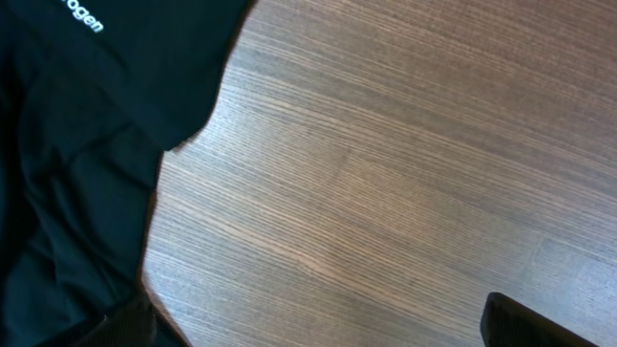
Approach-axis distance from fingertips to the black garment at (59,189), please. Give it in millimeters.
149 mm from the fingertips.

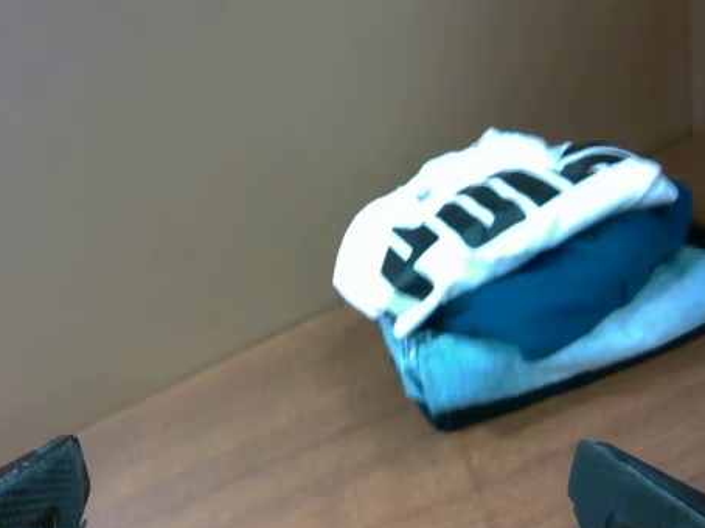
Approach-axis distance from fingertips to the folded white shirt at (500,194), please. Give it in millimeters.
286 mm from the fingertips.

